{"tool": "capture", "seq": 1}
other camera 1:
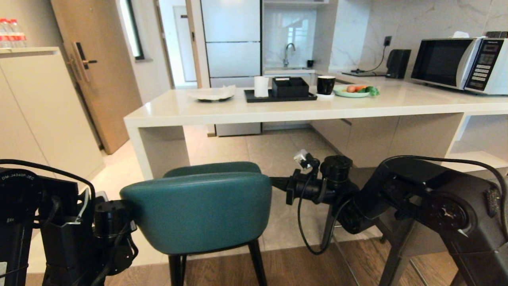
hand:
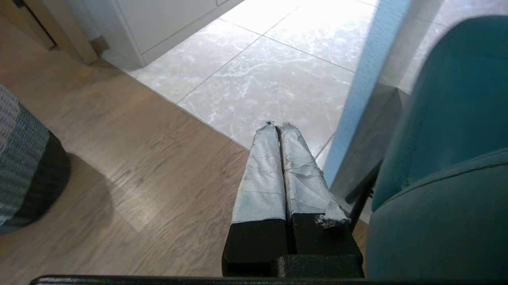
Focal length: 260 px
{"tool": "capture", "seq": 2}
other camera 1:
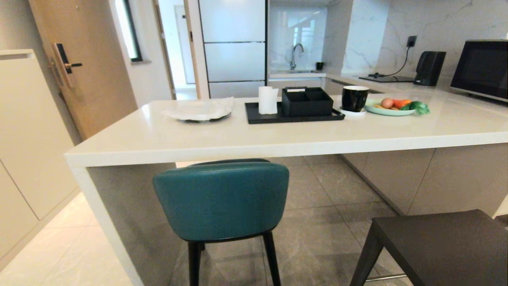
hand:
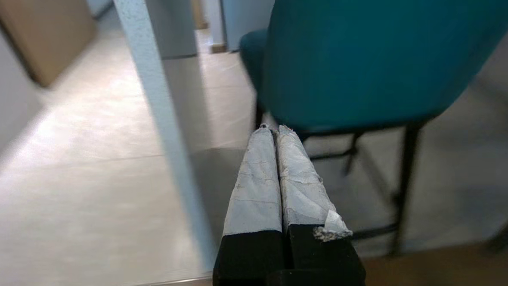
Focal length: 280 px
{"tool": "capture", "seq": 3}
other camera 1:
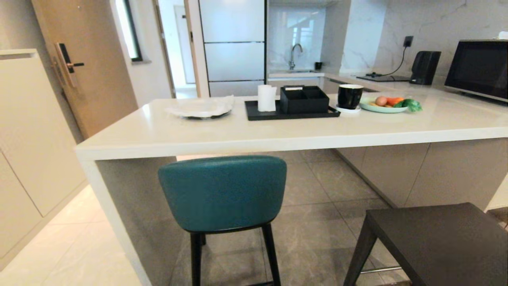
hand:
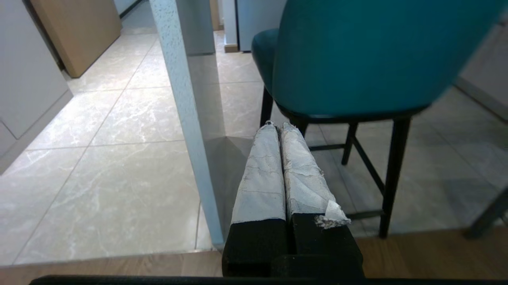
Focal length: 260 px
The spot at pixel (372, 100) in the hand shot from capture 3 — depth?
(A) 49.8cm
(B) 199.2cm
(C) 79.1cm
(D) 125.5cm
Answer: (A)
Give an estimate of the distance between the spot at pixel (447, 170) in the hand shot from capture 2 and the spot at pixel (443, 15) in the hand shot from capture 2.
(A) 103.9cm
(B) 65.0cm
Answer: (A)
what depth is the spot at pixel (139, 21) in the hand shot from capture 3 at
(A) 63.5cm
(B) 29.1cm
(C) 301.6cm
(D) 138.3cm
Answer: (C)
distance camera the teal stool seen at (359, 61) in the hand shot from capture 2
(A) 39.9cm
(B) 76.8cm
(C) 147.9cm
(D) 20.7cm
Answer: (A)
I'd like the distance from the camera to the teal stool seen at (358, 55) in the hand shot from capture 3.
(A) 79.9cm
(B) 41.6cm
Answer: (B)
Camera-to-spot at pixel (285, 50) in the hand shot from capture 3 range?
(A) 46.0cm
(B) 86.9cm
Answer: (A)
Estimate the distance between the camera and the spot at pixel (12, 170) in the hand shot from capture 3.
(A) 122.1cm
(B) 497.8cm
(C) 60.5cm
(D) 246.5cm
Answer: (A)
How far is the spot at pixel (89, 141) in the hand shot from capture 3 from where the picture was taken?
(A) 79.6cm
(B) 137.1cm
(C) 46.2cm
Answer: (B)
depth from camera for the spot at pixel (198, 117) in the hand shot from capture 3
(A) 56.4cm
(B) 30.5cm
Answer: (A)
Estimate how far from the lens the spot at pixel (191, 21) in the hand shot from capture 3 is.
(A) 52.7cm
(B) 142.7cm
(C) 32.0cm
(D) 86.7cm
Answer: (A)
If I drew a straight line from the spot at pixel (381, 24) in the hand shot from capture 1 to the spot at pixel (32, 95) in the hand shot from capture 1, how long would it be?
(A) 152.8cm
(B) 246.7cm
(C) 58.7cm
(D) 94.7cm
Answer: (A)
